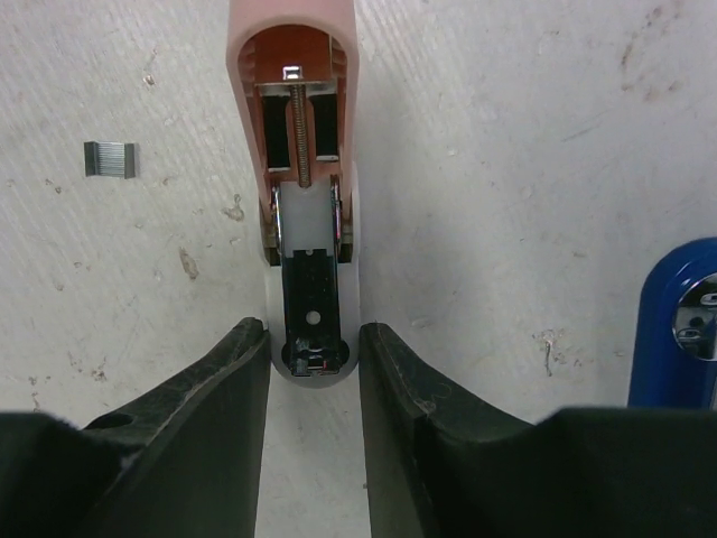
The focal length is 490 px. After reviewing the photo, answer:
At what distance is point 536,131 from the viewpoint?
14.1 cm

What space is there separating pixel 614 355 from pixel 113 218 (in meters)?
0.166

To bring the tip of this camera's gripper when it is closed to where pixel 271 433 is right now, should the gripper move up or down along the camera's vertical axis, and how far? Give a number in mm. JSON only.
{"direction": "down", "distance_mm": 40}

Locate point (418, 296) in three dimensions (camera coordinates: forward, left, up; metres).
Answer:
(0.156, -0.019, -0.009)

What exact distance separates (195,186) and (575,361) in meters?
0.133

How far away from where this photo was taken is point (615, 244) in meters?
0.151

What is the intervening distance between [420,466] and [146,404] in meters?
0.045

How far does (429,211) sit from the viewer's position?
0.148 meters

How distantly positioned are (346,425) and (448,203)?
83 mm

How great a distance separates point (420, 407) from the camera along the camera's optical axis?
8.0cm

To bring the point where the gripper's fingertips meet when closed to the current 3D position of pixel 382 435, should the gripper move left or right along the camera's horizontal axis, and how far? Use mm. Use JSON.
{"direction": "right", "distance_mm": 19}

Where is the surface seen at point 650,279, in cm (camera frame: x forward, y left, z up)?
(15.3, -8.8, -0.3)

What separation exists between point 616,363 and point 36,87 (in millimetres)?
200

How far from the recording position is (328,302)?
0.135m

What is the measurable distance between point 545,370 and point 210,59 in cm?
14.1

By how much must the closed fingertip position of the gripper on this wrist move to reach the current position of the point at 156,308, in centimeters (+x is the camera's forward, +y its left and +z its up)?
(0.8, 5.3, 0.5)

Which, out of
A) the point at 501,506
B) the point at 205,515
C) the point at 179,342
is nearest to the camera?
the point at 501,506

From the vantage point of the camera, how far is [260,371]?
131 mm

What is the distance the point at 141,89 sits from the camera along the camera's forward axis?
13.7cm

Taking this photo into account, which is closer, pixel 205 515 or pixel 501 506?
pixel 501 506

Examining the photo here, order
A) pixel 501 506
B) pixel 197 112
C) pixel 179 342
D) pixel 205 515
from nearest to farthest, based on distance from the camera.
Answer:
pixel 501 506 < pixel 205 515 < pixel 197 112 < pixel 179 342

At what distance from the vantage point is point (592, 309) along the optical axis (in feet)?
0.516

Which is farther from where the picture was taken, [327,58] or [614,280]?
[614,280]

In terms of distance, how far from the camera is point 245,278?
0.154 m

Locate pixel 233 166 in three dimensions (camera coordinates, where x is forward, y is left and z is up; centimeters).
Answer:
(14.4, 3.8, 3.1)

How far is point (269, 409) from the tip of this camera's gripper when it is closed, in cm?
4.0
